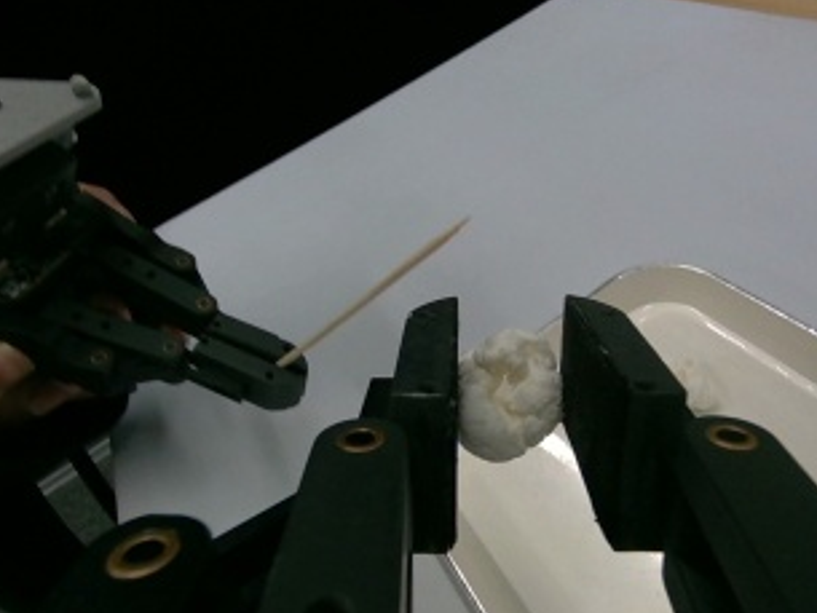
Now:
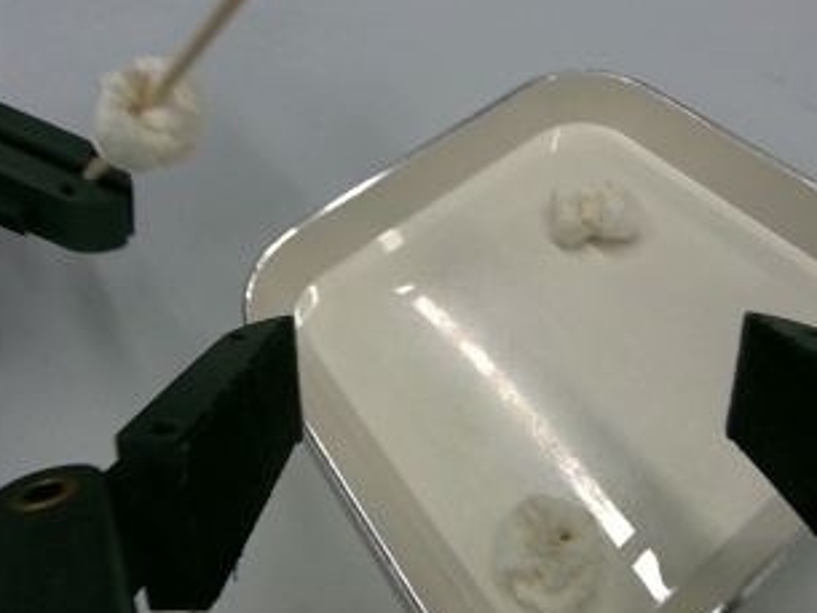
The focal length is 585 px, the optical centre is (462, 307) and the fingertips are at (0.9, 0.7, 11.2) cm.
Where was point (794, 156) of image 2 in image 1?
out of view
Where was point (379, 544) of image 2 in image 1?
out of view
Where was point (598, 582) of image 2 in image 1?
out of view
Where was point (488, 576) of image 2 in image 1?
out of view
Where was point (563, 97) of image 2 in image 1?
[648, 284]
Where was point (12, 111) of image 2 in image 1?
[238, 322]
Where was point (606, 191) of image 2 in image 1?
[687, 369]
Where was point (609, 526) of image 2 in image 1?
out of view
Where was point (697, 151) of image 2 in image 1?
[764, 329]
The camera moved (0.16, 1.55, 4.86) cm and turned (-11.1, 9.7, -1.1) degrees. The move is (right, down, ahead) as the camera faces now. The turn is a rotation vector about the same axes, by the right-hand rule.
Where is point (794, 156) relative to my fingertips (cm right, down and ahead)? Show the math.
Same point in image 1: out of view, so can't triangulate
Depth by eye ≈ 19.3 cm
Right of the camera = (x - centre x) × depth / focal length = (794 - 462) × 19.3 / 585 = 11.0 cm
Down from the camera = (y - centre y) × depth / focal length = (156 - 307) × 19.3 / 585 = -5.0 cm
From the fingertips = (right, down, depth) - fingertips = (11.0, -5.0, 19.3) - (0.9, 0.7, 11.2) = (10.1, -5.7, 8.1) cm
Between the fingers? no
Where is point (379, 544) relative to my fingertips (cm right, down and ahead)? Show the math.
Same point in image 1: out of view, so can't triangulate
Depth by eye ≈ 12.6 cm
Right of the camera = (x - centre x) × depth / focal length = (379 - 462) × 12.6 / 585 = -1.8 cm
Down from the camera = (y - centre y) × depth / focal length = (544 - 307) × 12.6 / 585 = 5.1 cm
From the fingertips = (right, down, depth) - fingertips = (-1.8, 5.1, 12.6) - (0.9, 0.7, 11.2) = (-2.7, 4.4, 1.4) cm
Between the fingers? no
